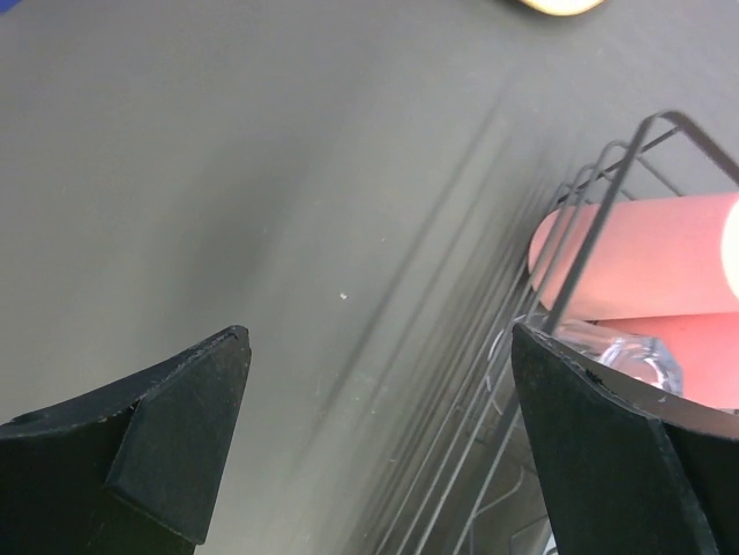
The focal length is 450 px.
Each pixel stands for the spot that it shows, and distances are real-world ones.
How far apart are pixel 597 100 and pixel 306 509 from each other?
40.2 centimetres

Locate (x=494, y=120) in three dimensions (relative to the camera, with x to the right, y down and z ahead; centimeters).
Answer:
(9.5, -12.5, 35.6)

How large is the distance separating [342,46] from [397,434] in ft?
0.906

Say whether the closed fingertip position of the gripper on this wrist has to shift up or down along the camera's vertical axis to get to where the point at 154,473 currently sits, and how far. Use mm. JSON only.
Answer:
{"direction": "down", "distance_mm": 20}

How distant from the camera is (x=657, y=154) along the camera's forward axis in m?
0.412

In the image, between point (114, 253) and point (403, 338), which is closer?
point (114, 253)

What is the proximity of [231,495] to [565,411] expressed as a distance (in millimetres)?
242

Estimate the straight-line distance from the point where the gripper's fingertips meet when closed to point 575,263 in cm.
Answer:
14.2

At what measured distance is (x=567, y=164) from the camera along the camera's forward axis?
1.238ft

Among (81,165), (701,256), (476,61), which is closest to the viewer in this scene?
(701,256)

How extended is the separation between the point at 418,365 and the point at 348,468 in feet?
0.277

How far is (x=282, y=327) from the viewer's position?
294 mm

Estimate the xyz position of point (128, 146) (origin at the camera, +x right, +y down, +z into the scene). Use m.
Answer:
(-0.150, -0.080, 0.272)

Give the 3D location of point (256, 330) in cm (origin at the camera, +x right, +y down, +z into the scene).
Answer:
(-7.6, 3.3, 28.9)

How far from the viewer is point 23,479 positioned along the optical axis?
5.7 centimetres

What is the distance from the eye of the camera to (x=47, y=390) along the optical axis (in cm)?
25.2

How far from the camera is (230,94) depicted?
293 mm

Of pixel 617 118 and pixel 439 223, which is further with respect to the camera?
pixel 617 118

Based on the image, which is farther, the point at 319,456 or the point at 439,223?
the point at 439,223

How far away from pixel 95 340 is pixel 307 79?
21.5 cm

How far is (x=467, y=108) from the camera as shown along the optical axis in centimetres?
34.8

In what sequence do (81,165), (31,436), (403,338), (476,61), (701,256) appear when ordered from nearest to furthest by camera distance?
(31,436), (701,256), (81,165), (403,338), (476,61)

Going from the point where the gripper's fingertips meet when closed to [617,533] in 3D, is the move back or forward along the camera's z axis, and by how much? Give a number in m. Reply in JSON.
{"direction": "back", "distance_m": 0.067}

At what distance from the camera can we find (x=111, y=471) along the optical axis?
75 mm

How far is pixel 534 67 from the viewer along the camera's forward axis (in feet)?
1.222

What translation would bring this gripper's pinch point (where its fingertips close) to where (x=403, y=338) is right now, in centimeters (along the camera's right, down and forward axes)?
(1.9, 2.3, 17.1)

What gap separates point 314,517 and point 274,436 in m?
0.061
